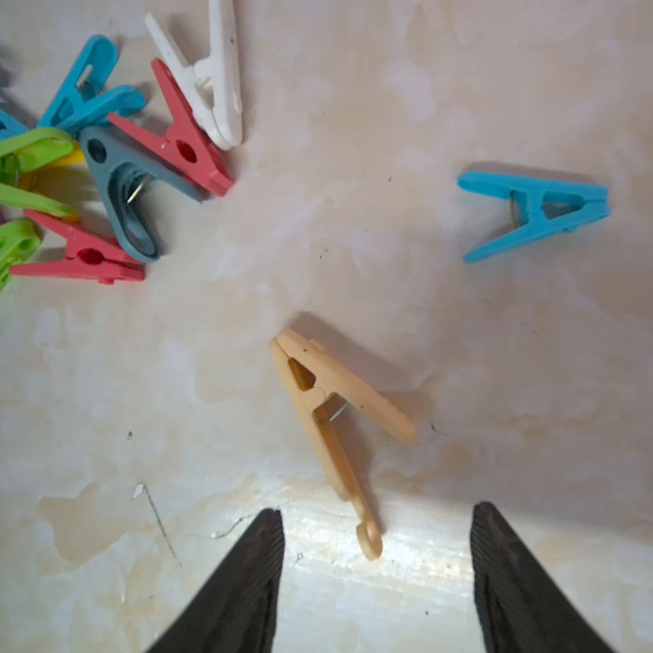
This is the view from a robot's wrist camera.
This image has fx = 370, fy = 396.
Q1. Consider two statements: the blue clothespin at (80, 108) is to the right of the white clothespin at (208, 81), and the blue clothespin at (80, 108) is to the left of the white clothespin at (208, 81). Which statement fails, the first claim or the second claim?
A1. The first claim

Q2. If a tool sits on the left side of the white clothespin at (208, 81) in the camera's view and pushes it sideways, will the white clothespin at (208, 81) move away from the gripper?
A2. No

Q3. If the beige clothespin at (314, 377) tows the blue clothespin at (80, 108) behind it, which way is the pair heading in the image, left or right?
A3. Right

